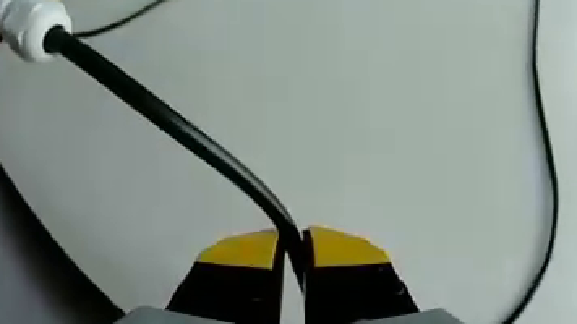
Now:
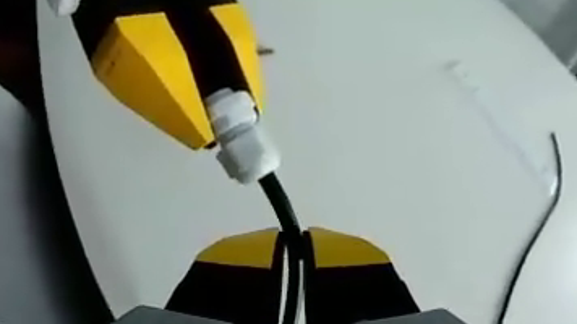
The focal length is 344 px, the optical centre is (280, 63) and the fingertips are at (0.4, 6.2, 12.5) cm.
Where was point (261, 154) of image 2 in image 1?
[34, 10]
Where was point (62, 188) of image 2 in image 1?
[42, 225]
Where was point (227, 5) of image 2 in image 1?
out of view
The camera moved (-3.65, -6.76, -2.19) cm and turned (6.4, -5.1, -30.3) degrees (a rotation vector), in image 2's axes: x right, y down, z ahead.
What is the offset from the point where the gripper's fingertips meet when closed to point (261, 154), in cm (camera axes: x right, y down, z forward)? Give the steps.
Same point in image 1: (34, 10)
Lens distortion: too large to triangulate
Depth ≈ 10.8 cm
Right of the camera = (x − centre x) × depth / focal length = (261 − 280) × 10.8 / 344 = -0.6 cm
Down from the camera = (y − centre y) × depth / focal length = (154 − 63) × 10.8 / 344 = 2.9 cm
From the fingertips = (right, down, depth) − fingertips = (-0.6, 2.9, 10.8) − (0.4, 6.2, 12.5) = (-1.0, -3.3, -1.7) cm
Would the fingertips close on that exact spot? no
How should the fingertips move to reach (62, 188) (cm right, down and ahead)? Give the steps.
Same point in image 1: (42, 225)
Lens distortion: too large to triangulate
Depth ≈ 25.6 cm
Right of the camera ≈ -20.2 cm
Down from the camera ≈ 11.6 cm
From the fingertips = (right, down, depth) − fingertips = (-20.2, 11.6, 25.6) − (0.4, 6.2, 12.5) = (-20.6, 5.4, 13.1) cm
Would the fingertips close on that exact spot? no
